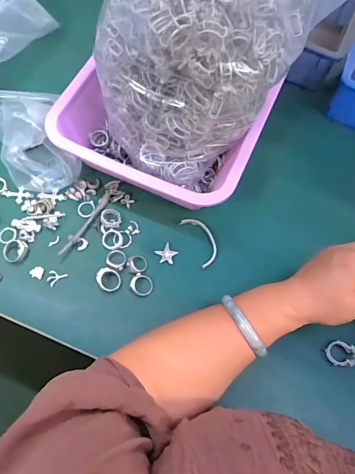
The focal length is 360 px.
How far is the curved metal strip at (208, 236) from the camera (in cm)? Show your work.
Edges: (187, 218), (211, 264)
Actual span: about 6.3 cm
Span in the image = sqrt((211 - 187)^2 + (264 - 218)^2) = 52 px
Depth = focal length * actual span / span in the image = 360 * 6.3 / 52 = 43.6 cm
